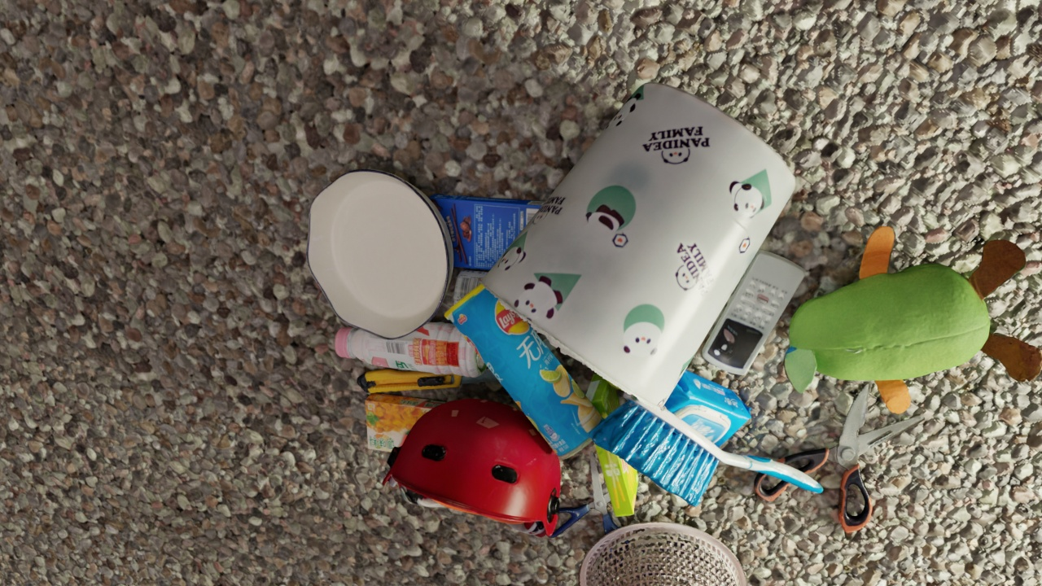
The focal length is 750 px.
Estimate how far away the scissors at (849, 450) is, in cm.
90.9
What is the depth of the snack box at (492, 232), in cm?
89.5
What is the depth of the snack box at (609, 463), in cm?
92.1
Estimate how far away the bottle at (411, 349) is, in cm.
95.4
